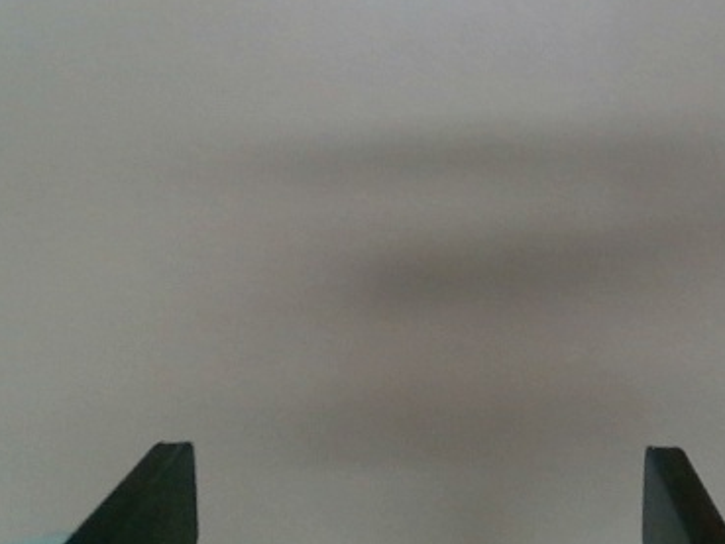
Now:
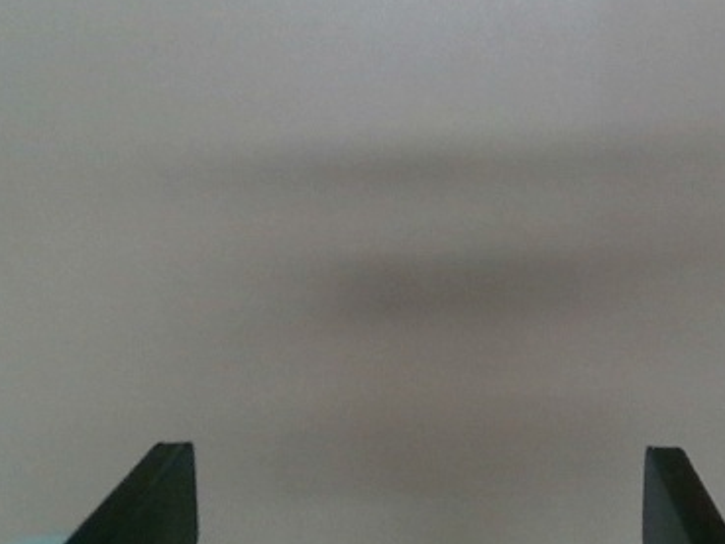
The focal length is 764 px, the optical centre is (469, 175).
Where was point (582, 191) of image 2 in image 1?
[595, 155]
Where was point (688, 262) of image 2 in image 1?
[704, 225]
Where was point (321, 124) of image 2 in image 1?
[331, 94]
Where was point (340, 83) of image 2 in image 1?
[349, 52]
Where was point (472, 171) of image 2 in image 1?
[483, 138]
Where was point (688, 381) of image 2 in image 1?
[707, 347]
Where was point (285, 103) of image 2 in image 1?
[295, 73]
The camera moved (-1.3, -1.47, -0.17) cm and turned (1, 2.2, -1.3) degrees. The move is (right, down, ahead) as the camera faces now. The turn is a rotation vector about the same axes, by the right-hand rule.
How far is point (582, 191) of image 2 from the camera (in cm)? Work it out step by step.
Same point in image 1: (595, 155)
Lens distortion: small
Corrected for the turn = (595, 155) rotated by (-1, -2.2, 1.3) degrees = (565, 171)
Shift in y = 171 - 191 = -20 px
Pixels from centre = 171 - 175 = -4 px
Depth = (focal length * move down - pixels from centre * move ahead) / shift = (764 * (-1.47) - (-4) * (-0.17)) / (-20) = (-1123.08 - 0.68) / (-20) = -1123.76 / (-20) = 56.2 cm
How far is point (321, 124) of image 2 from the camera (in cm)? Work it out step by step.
Same point in image 1: (331, 94)
Lens distortion: small
Corrected for the turn = (331, 94) rotated by (-1, -2.2, 1.3) degrees = (302, 103)
Shift in y = 103 - 124 = -21 px
Pixels from centre = 103 - 175 = -72 px
Depth = (focal length * move down - pixels from centre * move ahead) / shift = (764 * (-1.47) - (-72) * (-0.17)) / (-21) = (-1123.08 - 12.24) / (-21) = -1135.32 / (-21) = 54.1 cm
